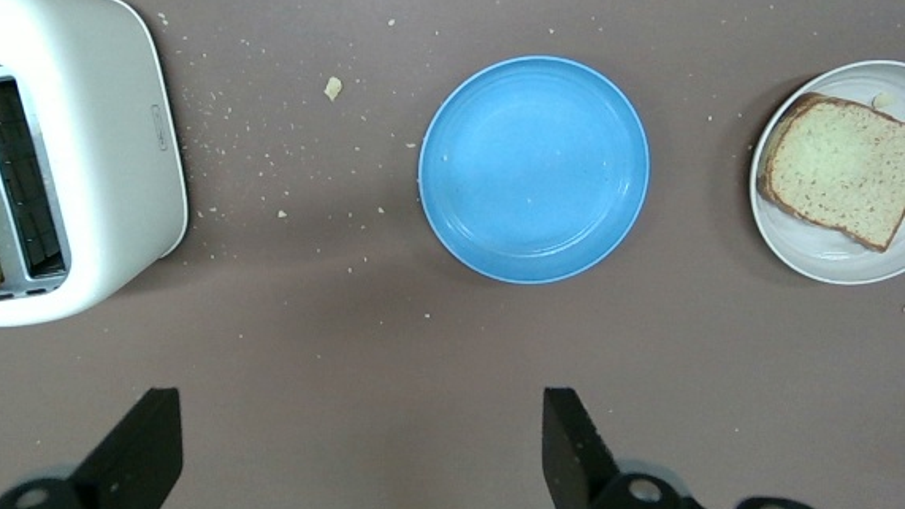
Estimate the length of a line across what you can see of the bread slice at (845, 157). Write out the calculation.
True size ~ 10.7 cm
Edge pixels: (817, 223), (867, 107)
Size in the image = sqrt((867 - 817)**2 + (223 - 107)**2) = 126 px
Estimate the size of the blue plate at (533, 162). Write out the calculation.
True size ~ 19.9 cm
Edge pixels: (452, 252), (616, 87)
Size in the image = sqrt((616 - 452)**2 + (252 - 87)**2) = 233 px
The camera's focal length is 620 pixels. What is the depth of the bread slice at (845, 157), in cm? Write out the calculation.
Distance = focal length * true size / size in the image = 620 * 10.7 / 126 = 52.7 cm
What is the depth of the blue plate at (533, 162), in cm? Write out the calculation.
Distance = focal length * true size / size in the image = 620 * 19.9 / 233 = 53.0 cm
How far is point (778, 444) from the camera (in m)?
0.60
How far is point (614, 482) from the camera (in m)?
0.11
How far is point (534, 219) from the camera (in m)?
0.55
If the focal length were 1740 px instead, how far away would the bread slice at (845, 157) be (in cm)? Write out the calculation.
Distance = focal length * true size / size in the image = 1740 * 10.7 / 126 = 147.8 cm
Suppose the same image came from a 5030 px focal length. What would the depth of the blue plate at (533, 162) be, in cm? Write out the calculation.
Distance = focal length * true size / size in the image = 5030 * 19.9 / 233 = 429.6 cm
